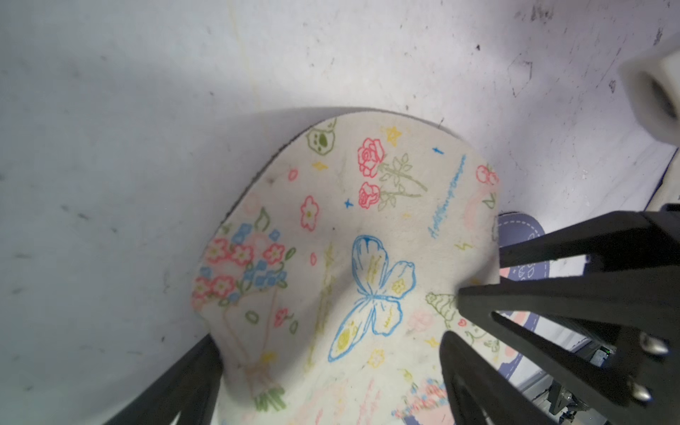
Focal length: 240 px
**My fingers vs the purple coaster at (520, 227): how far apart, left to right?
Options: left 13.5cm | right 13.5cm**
right 13.5cm

